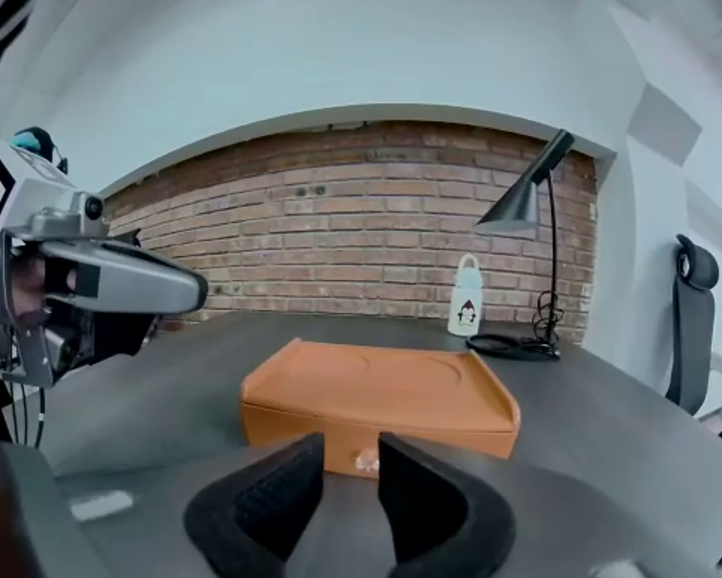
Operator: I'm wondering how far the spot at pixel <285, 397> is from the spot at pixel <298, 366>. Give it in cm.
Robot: 6.3 cm
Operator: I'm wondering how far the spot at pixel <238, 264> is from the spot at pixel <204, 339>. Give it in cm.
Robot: 41.0 cm
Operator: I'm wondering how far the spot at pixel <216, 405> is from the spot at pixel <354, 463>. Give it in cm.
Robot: 21.9 cm
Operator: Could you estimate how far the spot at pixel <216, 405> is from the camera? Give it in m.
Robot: 0.254 m
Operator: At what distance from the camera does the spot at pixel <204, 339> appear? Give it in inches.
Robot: 20.4 in
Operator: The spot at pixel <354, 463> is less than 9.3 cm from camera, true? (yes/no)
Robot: No
